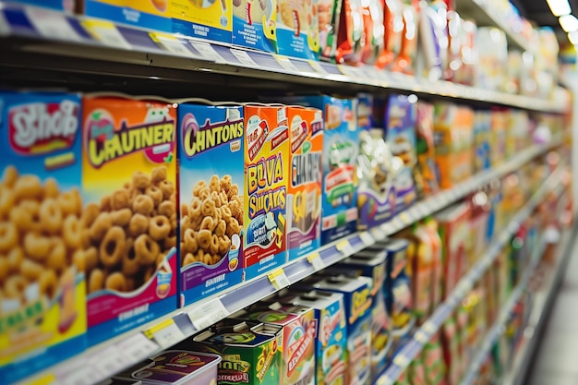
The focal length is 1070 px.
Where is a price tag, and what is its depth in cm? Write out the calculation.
Location: (106, 33)
Edge pixels: (83, 21), (131, 48)
Size in pixels = √((131 - 83)² + (48 - 21)²) = 55 px
True size ≈ 6.7 cm
Depth = focal length · true size / size in pixels = 1070 · 6.7 / 55 = 130.3 cm
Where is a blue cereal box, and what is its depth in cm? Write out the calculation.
Location: (210, 198)
Edge pixels: (206, 295), (211, 105)
Size in pixels = √((211 - 206)² + (295 - 105)²) = 190 px
True size ≈ 28.0 cm
Depth = focal length · true size / size in pixels = 1070 · 28.0 / 190 = 157.7 cm
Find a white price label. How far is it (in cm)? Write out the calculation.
Location: (52, 24)
Edge pixels: (25, 10), (80, 40)
Size in pixels = √((80 - 25)² + (40 - 10)²) = 63 px
True size ≈ 7.1 cm
Depth = focal length · true size / size in pixels = 1070 · 7.1 / 63 = 120.6 cm
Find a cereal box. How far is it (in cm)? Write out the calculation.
Location: (128, 211)
Edge pixels: (126, 330), (130, 99)
Size in pixels = √((130 - 126)² + (330 - 99)²) = 231 px
True size ≈ 29.8 cm
Depth = focal length · true size / size in pixels = 1070 · 29.8 / 231 = 138.0 cm
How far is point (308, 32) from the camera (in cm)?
196.2
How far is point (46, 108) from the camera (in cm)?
124.2
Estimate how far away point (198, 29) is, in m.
1.561
